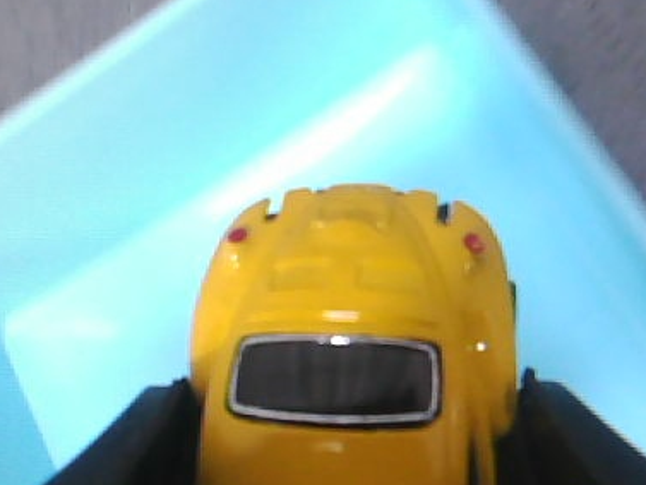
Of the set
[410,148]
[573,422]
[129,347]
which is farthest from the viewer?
[129,347]

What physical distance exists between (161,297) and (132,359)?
27mm

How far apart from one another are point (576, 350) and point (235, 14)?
156 millimetres

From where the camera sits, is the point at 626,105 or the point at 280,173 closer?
the point at 626,105

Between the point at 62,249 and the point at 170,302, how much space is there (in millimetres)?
45

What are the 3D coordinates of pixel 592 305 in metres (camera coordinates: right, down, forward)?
(0.091, 0.022, 0.283)

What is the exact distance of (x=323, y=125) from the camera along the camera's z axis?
326 mm

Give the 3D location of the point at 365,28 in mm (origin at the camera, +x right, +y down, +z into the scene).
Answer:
(15, -73, 285)

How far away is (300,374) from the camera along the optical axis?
0.344ft

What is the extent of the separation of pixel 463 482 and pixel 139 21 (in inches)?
11.81

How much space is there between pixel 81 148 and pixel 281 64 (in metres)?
0.070

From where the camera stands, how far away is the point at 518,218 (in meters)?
0.296

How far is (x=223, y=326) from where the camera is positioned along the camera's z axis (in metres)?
0.115

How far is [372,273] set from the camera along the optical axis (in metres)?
0.110

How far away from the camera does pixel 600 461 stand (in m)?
0.092

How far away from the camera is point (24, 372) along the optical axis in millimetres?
348

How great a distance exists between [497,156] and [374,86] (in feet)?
0.182

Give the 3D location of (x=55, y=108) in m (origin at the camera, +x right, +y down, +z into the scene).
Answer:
(-0.077, -0.038, 0.245)

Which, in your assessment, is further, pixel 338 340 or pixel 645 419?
pixel 645 419

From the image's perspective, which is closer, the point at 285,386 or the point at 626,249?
the point at 285,386

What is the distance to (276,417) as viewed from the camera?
103mm

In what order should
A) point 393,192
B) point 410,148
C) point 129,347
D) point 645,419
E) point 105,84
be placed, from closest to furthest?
point 393,192, point 105,84, point 645,419, point 410,148, point 129,347

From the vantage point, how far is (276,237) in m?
0.119
